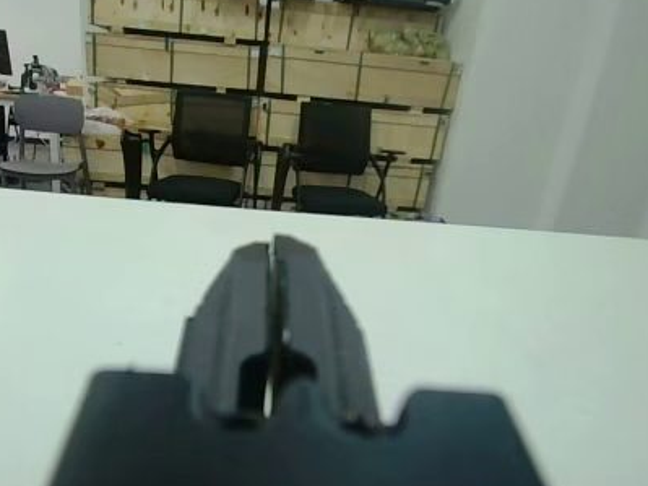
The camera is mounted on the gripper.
More than 0.2m between the camera and the spot at <523, 381>? Return a boolean.
true
Depth reading at the spot at <536, 69>, in meters? Leave out the unit.
2.92
Would you say the spot at <327, 31> is behind the spot at <177, 225>, depth-wise, from the camera's view? Return a boolean.
true
Estimate how far the spot at <333, 119> lies from the spot at <523, 381> in the physical scene. Measure in meters. Leave out the unit.
2.83
distance from camera to the spot at <333, 119>, in meters? Leave out the unit.
3.02
Depth reading at the spot at <341, 80>, in meters? Leave out the unit.
3.15
what depth is the spot at <143, 52> at
Measure in meters. Leave out the unit.
3.00
